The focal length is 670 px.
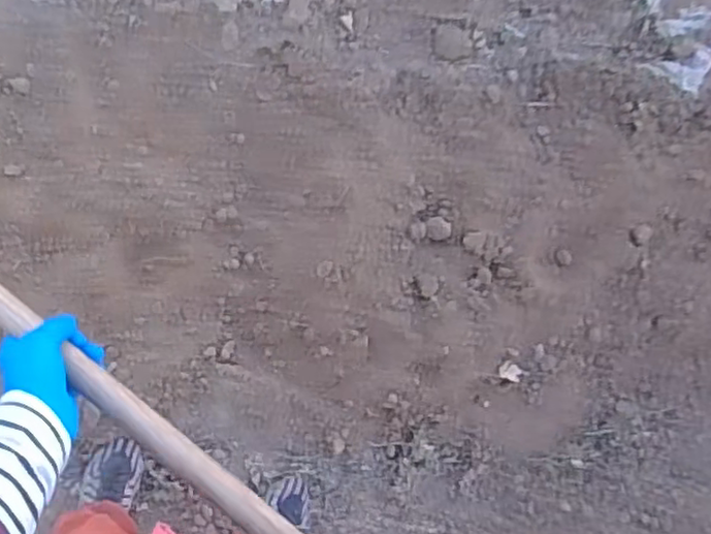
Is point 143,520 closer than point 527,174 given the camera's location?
Yes

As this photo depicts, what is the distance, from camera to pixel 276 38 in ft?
4.205

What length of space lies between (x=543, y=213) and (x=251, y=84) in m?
0.616

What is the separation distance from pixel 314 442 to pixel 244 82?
69.6cm

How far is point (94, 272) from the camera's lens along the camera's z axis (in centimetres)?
113.1

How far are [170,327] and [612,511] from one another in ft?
3.237

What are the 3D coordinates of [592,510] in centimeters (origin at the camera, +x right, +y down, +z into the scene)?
(47.1, 50.7, 146.0)

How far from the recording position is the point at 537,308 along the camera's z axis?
140.1cm

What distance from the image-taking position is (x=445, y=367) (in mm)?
1338

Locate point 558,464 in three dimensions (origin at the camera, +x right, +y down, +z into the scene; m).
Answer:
(0.403, 0.414, 1.463)

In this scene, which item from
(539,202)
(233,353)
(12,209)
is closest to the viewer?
(12,209)

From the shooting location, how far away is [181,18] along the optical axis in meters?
1.223

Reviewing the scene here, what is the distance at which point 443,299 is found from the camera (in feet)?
4.441

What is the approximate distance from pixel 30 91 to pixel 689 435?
4.856ft

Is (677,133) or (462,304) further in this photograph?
(677,133)

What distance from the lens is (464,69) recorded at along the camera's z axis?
1414 millimetres

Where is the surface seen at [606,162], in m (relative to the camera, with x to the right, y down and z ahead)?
(0.464, -0.190, 1.474)

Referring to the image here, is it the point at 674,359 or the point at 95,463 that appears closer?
the point at 95,463

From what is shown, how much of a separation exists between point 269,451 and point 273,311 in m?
0.272

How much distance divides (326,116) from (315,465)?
666 millimetres

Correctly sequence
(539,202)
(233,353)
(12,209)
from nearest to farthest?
1. (12,209)
2. (233,353)
3. (539,202)

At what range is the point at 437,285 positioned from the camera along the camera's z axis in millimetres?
1356

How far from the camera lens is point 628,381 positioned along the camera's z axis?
4.914ft
